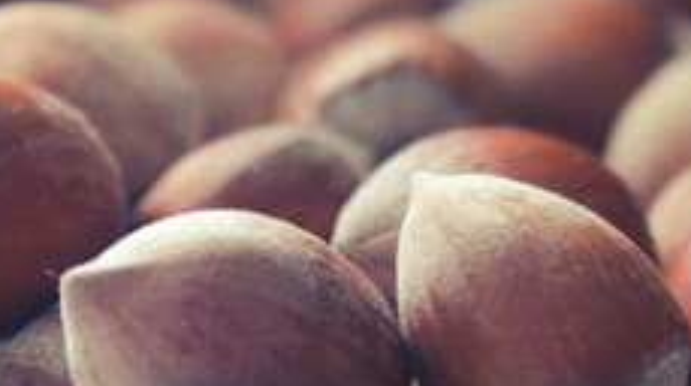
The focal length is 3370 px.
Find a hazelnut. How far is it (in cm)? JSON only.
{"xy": [230, 327], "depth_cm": 20.6}
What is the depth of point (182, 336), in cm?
20.5
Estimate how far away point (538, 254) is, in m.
0.21
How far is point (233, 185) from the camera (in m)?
0.23
